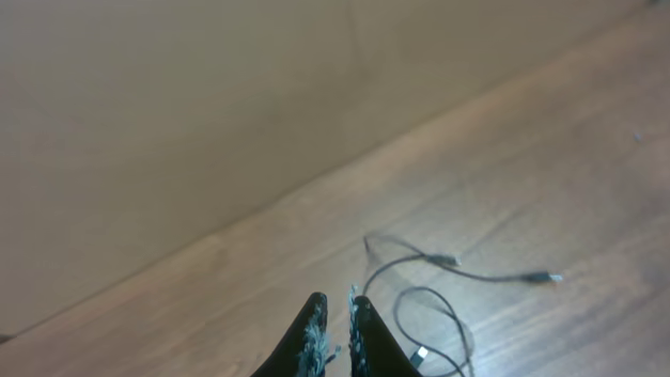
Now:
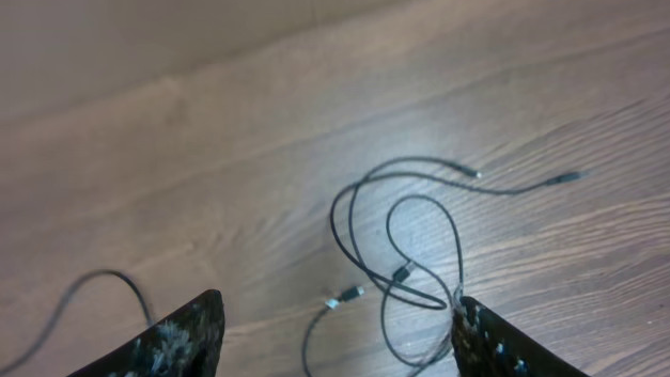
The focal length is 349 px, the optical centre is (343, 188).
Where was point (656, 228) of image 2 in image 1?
[622, 276]
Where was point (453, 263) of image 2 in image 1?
[457, 341]
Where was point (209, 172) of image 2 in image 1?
[247, 301]
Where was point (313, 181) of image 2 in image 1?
[328, 292]
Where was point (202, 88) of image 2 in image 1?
[236, 237]
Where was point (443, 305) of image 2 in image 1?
out of view
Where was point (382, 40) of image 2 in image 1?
[363, 177]
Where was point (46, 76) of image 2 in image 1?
[128, 249]
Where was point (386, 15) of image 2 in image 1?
[363, 160]
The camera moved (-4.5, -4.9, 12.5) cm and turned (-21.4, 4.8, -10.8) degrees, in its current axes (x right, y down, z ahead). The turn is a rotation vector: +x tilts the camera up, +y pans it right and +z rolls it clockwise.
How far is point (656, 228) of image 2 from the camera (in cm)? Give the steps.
In image 1: (622, 276)
Lens distortion: small
With the camera's turn undone = (622, 276) rotated by (21.4, -4.8, 10.8) degrees = (559, 186)
Disparity in x = 559 − 656 = -97 px
Pixels from centre = 559 − 343 = 216 px
Depth = (focal length × move right − pixels from centre × move ahead) ÷ disparity = (349 × (-4.5) − 216 × 12.5) ÷ (-97) = (-1570.5 − 2700) ÷ (-97) = -4270.5 ÷ (-97) = 44.0 cm
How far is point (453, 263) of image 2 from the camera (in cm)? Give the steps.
In image 1: (457, 341)
Lens distortion: small
With the camera's turn undone = (457, 341) rotated by (21.4, -4.8, 10.8) degrees = (401, 215)
Disparity in x = 401 − 453 = -52 px
Pixels from centre = 401 − 343 = 58 px
Depth = (focal length × move right − pixels from centre × move ahead) ÷ disparity = (349 × (-4.5) − 58 × 12.5) ÷ (-52) = (-1570.5 − 725) ÷ (-52) = -2295.5 ÷ (-52) = 44.1 cm
